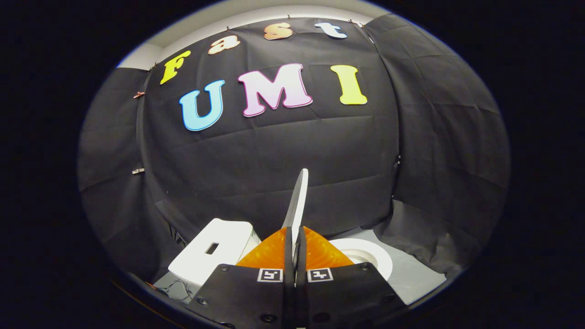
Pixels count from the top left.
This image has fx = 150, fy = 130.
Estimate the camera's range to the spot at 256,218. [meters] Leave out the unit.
0.961
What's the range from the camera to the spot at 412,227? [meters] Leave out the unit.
0.738
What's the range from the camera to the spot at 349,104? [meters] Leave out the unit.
0.711
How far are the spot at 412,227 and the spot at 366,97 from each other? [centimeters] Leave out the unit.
108.0
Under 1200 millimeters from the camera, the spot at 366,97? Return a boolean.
True
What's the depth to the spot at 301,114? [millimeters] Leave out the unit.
729
